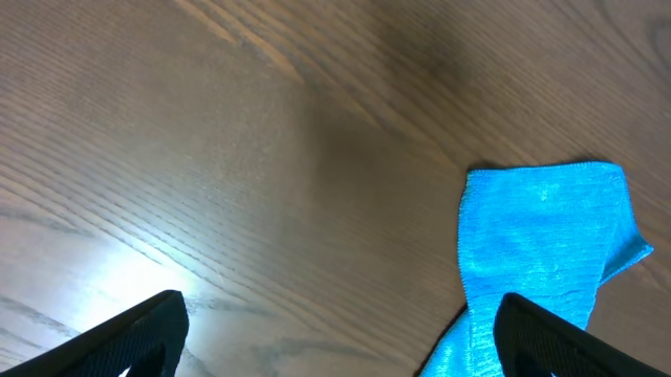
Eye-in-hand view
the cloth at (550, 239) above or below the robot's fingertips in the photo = above
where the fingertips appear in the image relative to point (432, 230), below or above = below
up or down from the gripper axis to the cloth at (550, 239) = down
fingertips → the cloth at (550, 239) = 32.2 cm
